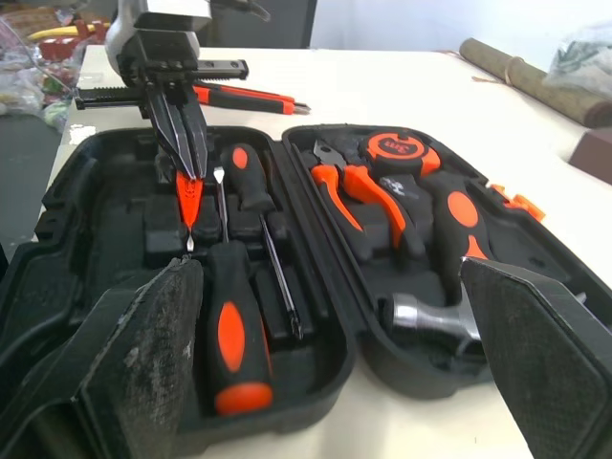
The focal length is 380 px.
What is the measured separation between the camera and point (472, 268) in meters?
0.093

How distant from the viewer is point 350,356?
0.152 metres

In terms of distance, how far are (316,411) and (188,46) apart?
0.785ft

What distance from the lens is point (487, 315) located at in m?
0.086

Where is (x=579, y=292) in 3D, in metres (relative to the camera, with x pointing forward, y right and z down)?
(0.210, 0.157, 0.037)

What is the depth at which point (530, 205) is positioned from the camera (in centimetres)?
28.5

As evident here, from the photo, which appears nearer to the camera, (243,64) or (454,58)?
(243,64)

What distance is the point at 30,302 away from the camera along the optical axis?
0.543 ft

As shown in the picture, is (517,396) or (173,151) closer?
(517,396)

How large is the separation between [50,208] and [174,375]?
0.189m

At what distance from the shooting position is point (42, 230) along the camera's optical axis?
7.69 inches

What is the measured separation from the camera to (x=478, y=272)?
0.090 metres

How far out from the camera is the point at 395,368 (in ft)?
0.529

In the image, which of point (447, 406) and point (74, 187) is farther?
point (74, 187)

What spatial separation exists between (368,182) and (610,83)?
0.462m

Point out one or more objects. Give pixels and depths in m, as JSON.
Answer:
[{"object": "small screwdriver", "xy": [188, 196], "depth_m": 0.240}]

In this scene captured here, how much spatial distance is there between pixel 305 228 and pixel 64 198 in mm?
146

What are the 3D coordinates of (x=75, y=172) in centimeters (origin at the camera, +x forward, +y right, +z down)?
(25.0, -15.5, -3.7)
